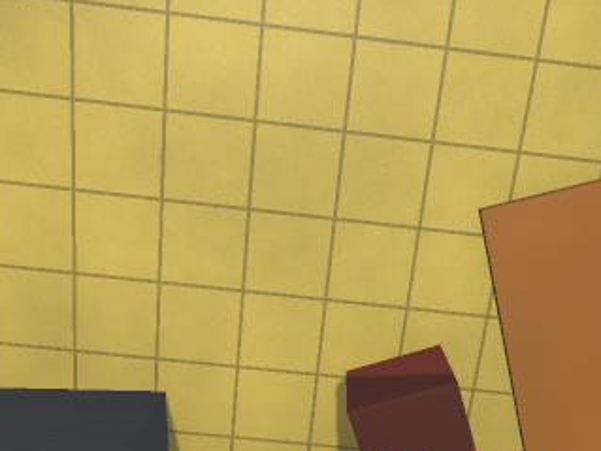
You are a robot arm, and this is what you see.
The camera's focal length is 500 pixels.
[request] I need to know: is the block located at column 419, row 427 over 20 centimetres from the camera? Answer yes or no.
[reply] no
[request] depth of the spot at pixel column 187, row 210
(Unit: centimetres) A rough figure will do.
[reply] Roughly 15 centimetres from the viewpoint.
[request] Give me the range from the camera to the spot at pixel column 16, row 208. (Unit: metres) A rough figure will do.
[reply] About 0.15 metres from the camera.
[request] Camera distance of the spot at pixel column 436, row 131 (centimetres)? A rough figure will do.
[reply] Maybe 14 centimetres.
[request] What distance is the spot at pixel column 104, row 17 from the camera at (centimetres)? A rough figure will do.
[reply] Its depth is about 14 centimetres.
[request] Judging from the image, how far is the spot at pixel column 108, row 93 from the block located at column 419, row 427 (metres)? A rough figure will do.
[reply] 0.12 metres or so.
